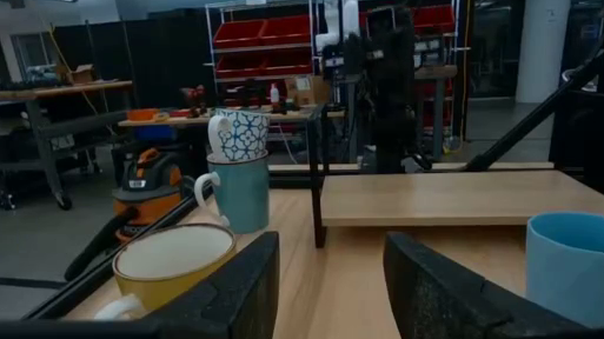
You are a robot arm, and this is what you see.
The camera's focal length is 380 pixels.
1. Which way would a fan aimed from the yellow mug at (166, 260) at the pale teal mug at (582, 253) push the air, right or left as seen by the camera?
A. right
B. left
A
2. Which side edge, left or right, would the yellow mug at (166, 260) leave the frame through if it took the longest horizontal path out?
A. left
B. right
B
